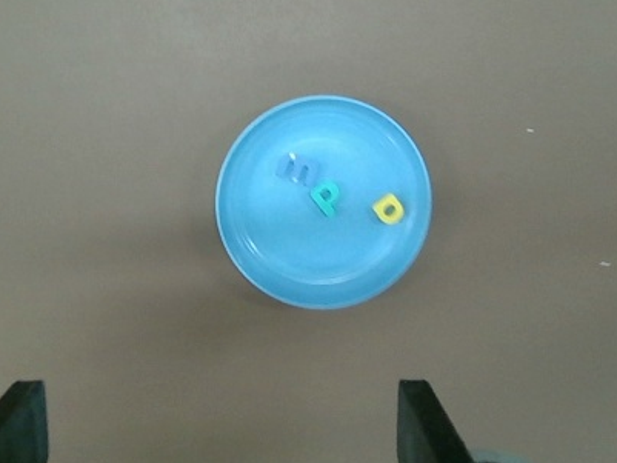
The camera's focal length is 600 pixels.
forward TCP travel left to the blue plate at (x=326, y=253) - 40.2 cm
fingertip-to-blue plate at (x=326, y=253) lateral offset - 7.2 cm to the right
